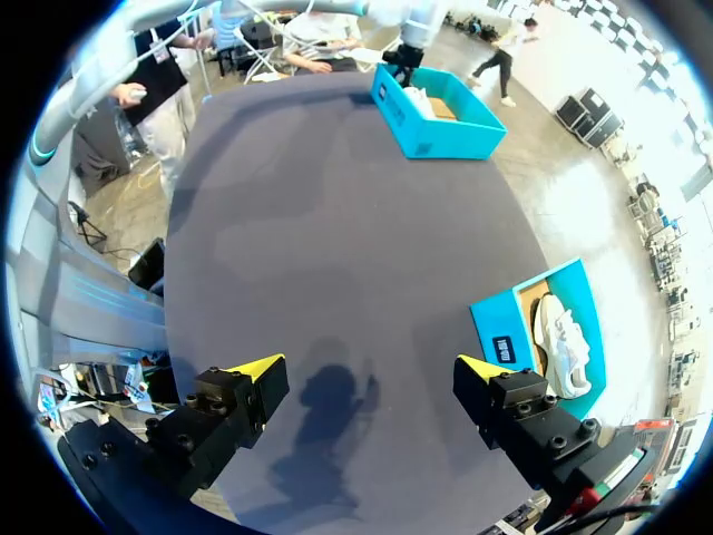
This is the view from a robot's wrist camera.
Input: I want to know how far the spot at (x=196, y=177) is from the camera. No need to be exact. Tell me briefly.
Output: The depth of the spot at (x=196, y=177) is 0.46 metres.
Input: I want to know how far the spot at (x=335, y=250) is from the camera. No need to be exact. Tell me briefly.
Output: The depth of the spot at (x=335, y=250) is 0.46 metres.
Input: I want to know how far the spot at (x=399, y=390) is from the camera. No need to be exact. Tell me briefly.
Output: The depth of the spot at (x=399, y=390) is 0.40 metres.
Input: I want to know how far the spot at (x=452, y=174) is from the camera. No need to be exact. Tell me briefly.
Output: The depth of the spot at (x=452, y=174) is 0.58 metres.
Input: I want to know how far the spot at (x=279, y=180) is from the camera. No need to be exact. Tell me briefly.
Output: The depth of the spot at (x=279, y=180) is 0.49 metres.
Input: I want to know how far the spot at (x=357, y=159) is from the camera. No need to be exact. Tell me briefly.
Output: The depth of the spot at (x=357, y=159) is 0.54 metres.
